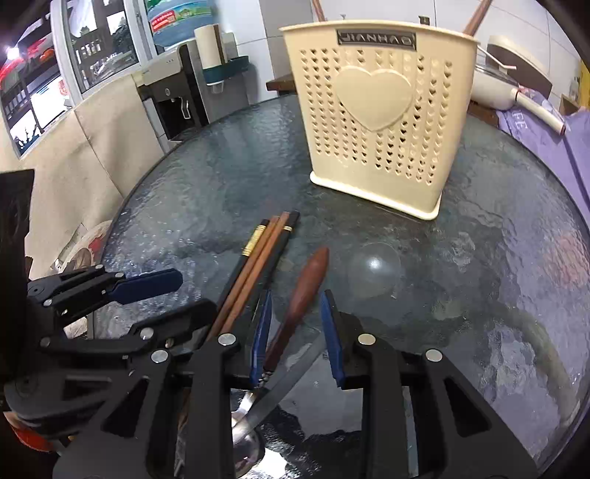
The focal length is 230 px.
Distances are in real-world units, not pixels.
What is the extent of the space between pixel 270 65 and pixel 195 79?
29.2 cm

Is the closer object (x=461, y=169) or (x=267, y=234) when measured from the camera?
(x=267, y=234)

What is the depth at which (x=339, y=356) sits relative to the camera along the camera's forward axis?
7.3 centimetres

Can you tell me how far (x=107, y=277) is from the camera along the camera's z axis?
0.116 meters

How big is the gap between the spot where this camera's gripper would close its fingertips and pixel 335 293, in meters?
0.034

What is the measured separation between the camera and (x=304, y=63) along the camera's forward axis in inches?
5.31

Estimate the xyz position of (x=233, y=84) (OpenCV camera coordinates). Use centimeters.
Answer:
(-25.4, -63.2, 75.9)

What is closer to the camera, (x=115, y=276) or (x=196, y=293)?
(x=115, y=276)

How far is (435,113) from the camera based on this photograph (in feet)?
0.363

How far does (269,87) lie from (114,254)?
0.776 m

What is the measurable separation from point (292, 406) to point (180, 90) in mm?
933

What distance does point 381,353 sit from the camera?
0.223ft

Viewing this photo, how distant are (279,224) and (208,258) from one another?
0.225 ft

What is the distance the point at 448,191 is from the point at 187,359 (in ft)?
0.858

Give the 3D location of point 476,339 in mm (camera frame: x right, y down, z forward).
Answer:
(124, 70, 107)

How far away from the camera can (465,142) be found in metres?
0.271

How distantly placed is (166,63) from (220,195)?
2.447 feet

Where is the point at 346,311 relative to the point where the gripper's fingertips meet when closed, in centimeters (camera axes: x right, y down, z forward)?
(3.3, 1.2, 1.2)

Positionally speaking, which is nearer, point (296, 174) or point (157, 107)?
point (296, 174)

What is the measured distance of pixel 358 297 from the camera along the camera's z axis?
0.479ft

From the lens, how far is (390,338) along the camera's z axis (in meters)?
0.123

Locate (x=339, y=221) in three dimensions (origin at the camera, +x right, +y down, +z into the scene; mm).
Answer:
(38, -14, 193)

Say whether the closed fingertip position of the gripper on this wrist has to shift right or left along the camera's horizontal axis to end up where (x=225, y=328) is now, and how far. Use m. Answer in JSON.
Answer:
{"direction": "left", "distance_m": 0.048}

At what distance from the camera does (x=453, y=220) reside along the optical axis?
0.175 metres

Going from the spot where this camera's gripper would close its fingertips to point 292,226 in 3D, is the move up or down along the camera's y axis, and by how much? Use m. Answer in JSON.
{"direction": "up", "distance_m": 0.046}

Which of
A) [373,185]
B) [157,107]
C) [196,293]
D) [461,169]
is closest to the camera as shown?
[196,293]

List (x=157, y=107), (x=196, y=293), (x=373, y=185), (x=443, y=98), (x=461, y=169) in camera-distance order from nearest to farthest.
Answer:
1. (x=443, y=98)
2. (x=196, y=293)
3. (x=373, y=185)
4. (x=461, y=169)
5. (x=157, y=107)
